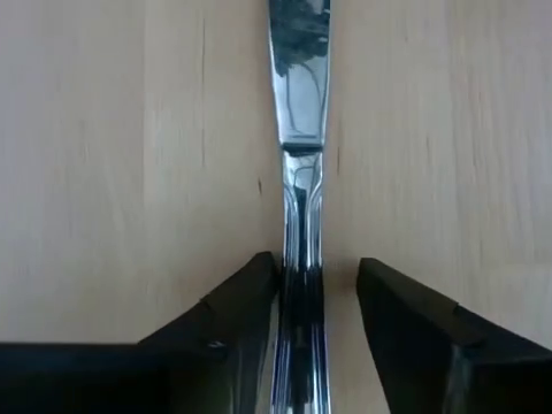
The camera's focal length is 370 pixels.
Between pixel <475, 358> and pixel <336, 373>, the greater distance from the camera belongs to pixel <336, 373>.
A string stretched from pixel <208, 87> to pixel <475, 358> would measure 3.4 in.
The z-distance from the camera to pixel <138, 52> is 4.0 in.
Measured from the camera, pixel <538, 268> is 3.9 in away.
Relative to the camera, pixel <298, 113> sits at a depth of 3.9 in.
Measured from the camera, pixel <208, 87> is 4.0 in away.
